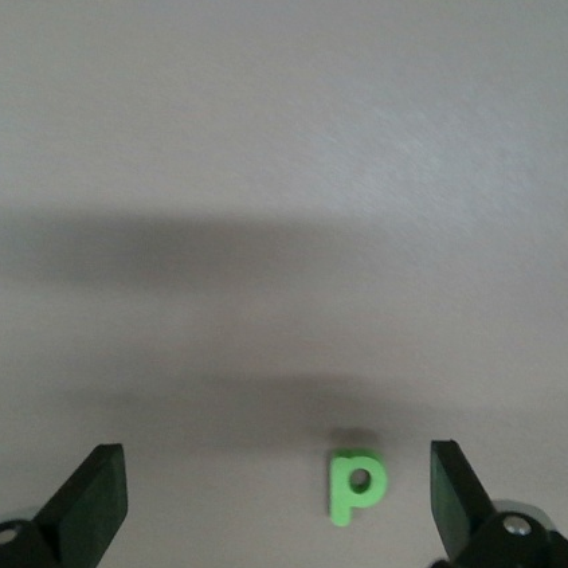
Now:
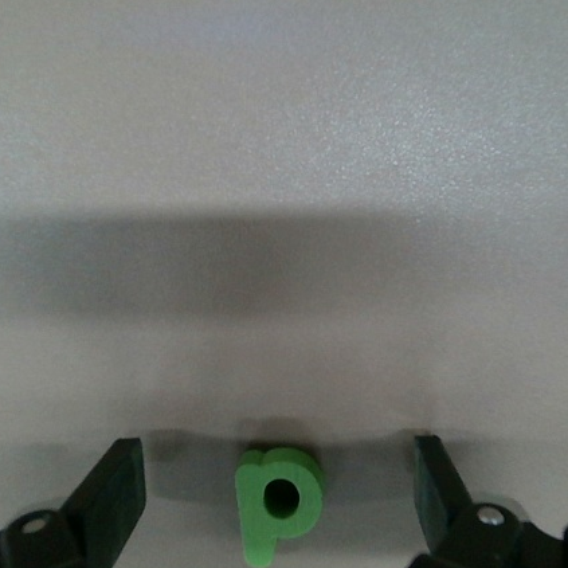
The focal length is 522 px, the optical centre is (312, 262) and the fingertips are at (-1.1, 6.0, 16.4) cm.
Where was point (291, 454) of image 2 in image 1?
[366, 451]
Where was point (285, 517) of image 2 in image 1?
[360, 493]
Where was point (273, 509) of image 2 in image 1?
[353, 487]
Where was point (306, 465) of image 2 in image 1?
[376, 458]
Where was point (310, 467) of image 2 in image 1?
[378, 460]
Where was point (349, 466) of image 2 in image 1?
[389, 454]
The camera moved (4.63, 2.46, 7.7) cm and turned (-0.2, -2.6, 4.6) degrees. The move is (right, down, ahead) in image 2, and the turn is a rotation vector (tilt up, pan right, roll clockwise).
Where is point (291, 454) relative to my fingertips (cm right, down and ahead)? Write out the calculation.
In image 1: (366, 451)
Lens distortion: small
Without the rotation = (366, 451) rotated by (0.2, 2.6, -4.6) degrees = (405, 444)
Parallax in x = 405 − 291 = 114 px
Pixels from centre = 405 − 312 = 93 px
Depth = (focal length × move right − pixels from centre × move ahead) ÷ parallax = (522 × 4.63 − 93 × 7.7) ÷ 114 = (2416.86 − 716.1) ÷ 114 = 1700.76 ÷ 114 = 14.9 cm
Right of the camera = (x − centre x) × depth ÷ focal length = (291 − 312) × 14.9 ÷ 522 = -0.6 cm
Down from the camera = (y − centre y) × depth ÷ focal length = (454 − 262) × 14.9 ÷ 522 = 5.5 cm
From the fingertips = (right, down, depth) − fingertips = (-0.6, 5.5, 14.9) − (-1.1, 6.0, 16.4) = (0.5, -0.5, -1.5) cm
Between the fingers? yes
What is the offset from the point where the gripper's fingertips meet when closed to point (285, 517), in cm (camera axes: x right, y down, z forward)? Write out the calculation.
In image 1: (360, 493)
Lens distortion: small
Without the rotation = (360, 493) rotated by (0.2, 2.6, -4.6) degrees = (402, 487)
Parallax in x = 402 − 285 = 117 px
Pixels from centre = 402 − 312 = 90 px
Depth = (focal length × move right − pixels from centre × move ahead) ÷ parallax = (522 × 4.63 − 90 × 7.7) ÷ 117 = (2416.86 − 693) ÷ 117 = 1723.86 ÷ 117 = 14.7 cm
Right of the camera = (x − centre x) × depth ÷ focal length = (285 − 312) × 14.7 ÷ 522 = -0.8 cm
Down from the camera = (y − centre y) × depth ÷ focal length = (517 − 262) × 14.7 ÷ 522 = 7.2 cm
From the fingertips = (right, down, depth) − fingertips = (-0.8, 7.2, 14.7) − (-1.1, 6.0, 16.4) = (0.3, 1.2, -1.7) cm
Between the fingers? maybe
